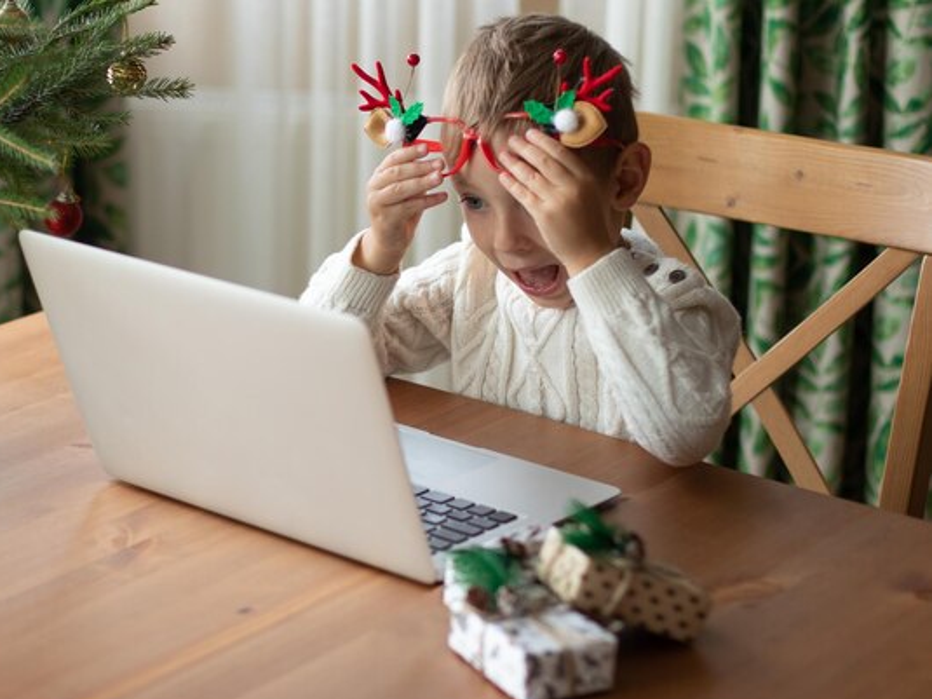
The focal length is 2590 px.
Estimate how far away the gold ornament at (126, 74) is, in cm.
224.1
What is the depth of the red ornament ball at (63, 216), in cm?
240.5
